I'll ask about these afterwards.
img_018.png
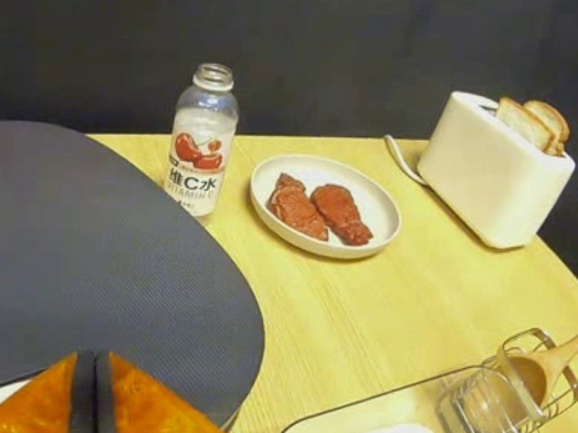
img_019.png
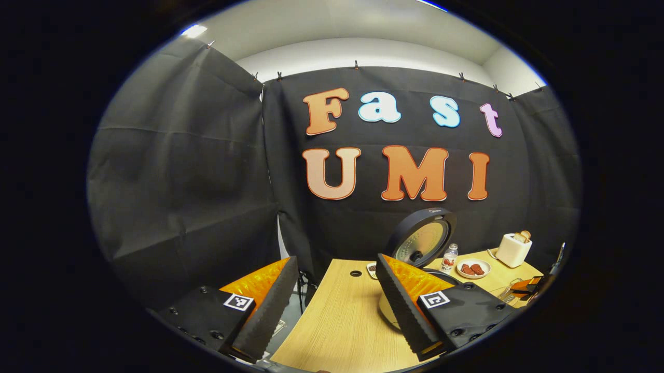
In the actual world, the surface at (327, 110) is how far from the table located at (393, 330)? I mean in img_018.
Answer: 478 mm
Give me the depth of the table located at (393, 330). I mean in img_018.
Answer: It's roughly 474 mm from the lens.
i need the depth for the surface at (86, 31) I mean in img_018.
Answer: About 557 mm.
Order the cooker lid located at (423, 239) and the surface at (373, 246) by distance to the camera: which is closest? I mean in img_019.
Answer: Should be the cooker lid located at (423, 239).
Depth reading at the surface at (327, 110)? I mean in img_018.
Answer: Estimated at 814 mm.
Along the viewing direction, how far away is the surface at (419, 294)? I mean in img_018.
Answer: About 533 mm.
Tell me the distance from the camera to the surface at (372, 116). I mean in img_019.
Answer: I'd say 807 mm.
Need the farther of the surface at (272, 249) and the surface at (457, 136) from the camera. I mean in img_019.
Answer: the surface at (272, 249)
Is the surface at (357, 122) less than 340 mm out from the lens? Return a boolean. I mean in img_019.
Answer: false
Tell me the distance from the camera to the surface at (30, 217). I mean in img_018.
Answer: Around 187 mm.
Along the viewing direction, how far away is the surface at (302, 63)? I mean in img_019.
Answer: About 869 mm.
